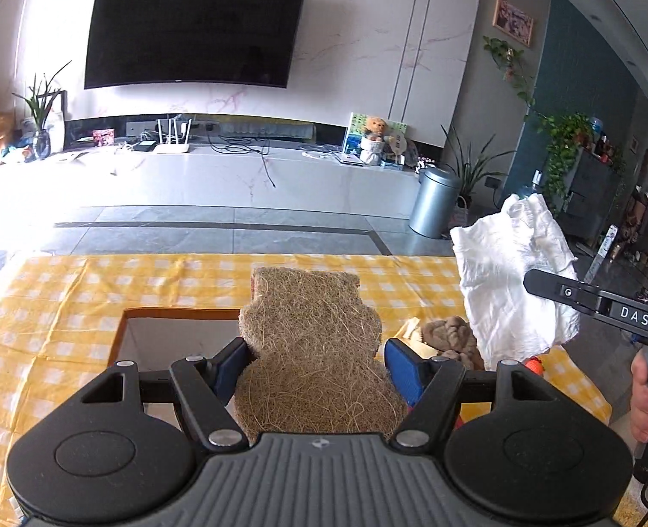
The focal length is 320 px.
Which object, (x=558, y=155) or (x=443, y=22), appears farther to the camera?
(x=558, y=155)

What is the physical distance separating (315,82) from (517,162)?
175.8 cm

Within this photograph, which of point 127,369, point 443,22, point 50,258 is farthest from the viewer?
point 443,22

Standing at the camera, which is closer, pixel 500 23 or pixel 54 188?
pixel 54 188

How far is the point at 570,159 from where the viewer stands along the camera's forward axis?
2.00m

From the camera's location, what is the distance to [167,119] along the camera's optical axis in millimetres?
1495

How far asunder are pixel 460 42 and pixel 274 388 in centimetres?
228.3

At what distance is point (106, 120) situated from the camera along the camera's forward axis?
4.598 ft

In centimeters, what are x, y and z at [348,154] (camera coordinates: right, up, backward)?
(14.8, 65.9, -186.2)

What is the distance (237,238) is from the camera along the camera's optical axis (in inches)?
55.73

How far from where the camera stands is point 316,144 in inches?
73.46

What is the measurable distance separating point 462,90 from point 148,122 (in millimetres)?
2001

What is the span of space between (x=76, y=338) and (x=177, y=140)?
4.896ft

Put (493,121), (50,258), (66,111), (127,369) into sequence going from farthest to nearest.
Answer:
(493,121)
(66,111)
(50,258)
(127,369)

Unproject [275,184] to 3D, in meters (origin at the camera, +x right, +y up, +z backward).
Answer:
(-0.257, 0.420, -1.649)

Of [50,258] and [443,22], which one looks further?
[443,22]

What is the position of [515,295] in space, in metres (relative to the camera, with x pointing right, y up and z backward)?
(0.131, -0.021, -0.190)

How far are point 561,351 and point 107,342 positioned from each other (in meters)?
0.83

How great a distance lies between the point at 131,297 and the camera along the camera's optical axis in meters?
0.45

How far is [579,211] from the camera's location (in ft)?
7.47

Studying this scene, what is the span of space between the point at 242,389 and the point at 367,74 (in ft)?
6.33

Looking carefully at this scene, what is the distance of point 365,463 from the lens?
53 mm

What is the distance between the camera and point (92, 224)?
1.28m
